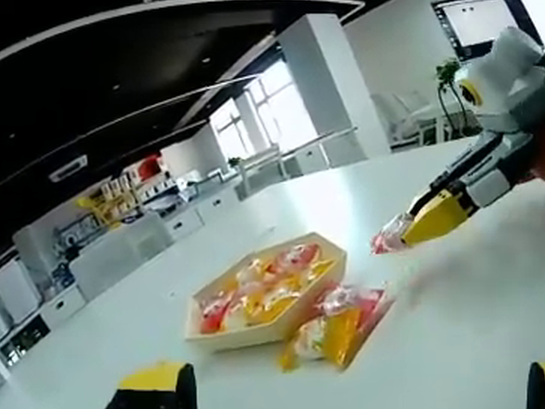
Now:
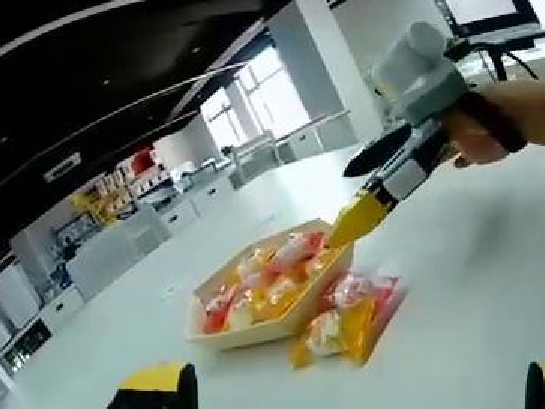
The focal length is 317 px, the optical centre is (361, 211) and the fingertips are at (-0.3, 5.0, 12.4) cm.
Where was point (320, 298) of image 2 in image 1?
[310, 307]
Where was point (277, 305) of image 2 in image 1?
[269, 311]
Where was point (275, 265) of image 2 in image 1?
[272, 274]
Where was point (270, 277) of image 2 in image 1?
[267, 285]
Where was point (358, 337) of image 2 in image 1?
[342, 343]
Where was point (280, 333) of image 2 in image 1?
[271, 336]
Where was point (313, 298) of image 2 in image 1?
[303, 306]
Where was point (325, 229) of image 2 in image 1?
[320, 242]
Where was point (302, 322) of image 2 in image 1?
[292, 327]
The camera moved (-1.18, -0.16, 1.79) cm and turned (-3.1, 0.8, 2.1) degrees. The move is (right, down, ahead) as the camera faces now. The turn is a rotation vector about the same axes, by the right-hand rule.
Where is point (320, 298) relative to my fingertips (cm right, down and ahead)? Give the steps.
Match in image 1: (310, 307)
Lens distortion: small
Corrected for the turn = (310, 307) rotated by (3.1, -0.8, -2.1) degrees = (309, 291)
Parallax in x = 309 - 320 = -11 px
Pixels from centre = 309 - 361 = -52 px
Depth = (focal length * move right - pixels from centre * move ahead) / parallax = (317 * (-1.18) - (-52) * 1.79) / (-11) = (-374.06 - (-93.08)) / (-11) = -280.98 / (-11) = 25.5 cm
Right of the camera ~ -3.4 cm
Down from the camera ~ 7.3 cm
Offset = (right, down, depth) - fingertips = (-3.4, 7.3, 25.5) - (-0.3, 5.0, 12.4) = (-3.1, 2.3, 13.1) cm
If I closed now, would that point be between the fingertips? no
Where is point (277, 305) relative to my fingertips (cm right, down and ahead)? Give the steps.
Match in image 1: (269, 311)
Lens distortion: small
Corrected for the turn = (269, 311) rotated by (3.1, -0.8, -2.1) degrees = (269, 296)
Parallax in y = 296 - 305 = -9 px, too small to triangulate
Depth ~ 27.7 cm
Right of the camera ~ -7.8 cm
Down from the camera ~ 8.7 cm
Offset = (right, down, depth) - fingertips = (-7.8, 8.7, 27.7) - (-0.3, 5.0, 12.4) = (-7.5, 3.7, 15.3) cm
If I closed now, would that point be between the fingertips? no
